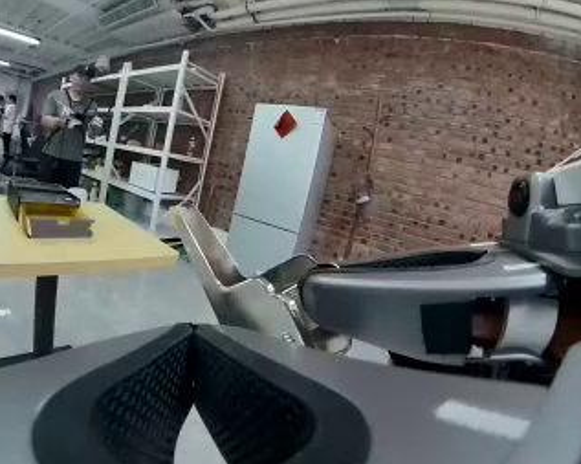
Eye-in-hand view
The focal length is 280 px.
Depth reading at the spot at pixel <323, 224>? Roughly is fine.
577 centimeters
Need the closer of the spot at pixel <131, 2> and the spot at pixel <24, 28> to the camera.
the spot at pixel <131, 2>
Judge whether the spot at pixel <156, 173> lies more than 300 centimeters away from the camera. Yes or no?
yes
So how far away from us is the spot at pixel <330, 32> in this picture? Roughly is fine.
527 centimeters
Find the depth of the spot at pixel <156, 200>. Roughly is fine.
537 centimeters
